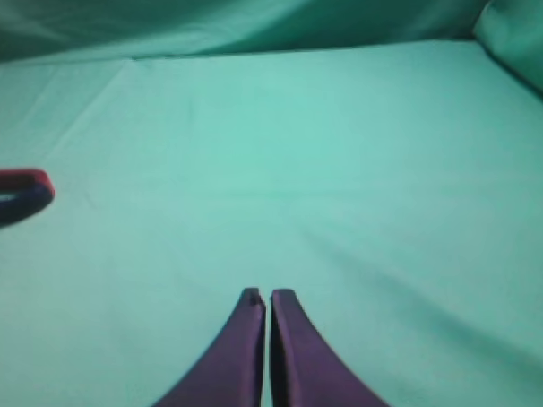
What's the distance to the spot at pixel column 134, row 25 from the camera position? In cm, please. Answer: 71.5
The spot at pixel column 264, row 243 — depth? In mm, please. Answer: 341
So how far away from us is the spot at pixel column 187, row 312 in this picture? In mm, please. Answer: 292
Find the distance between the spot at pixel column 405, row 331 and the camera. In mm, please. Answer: 273
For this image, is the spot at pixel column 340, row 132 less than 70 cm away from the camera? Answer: Yes
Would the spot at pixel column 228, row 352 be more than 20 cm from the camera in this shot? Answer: No
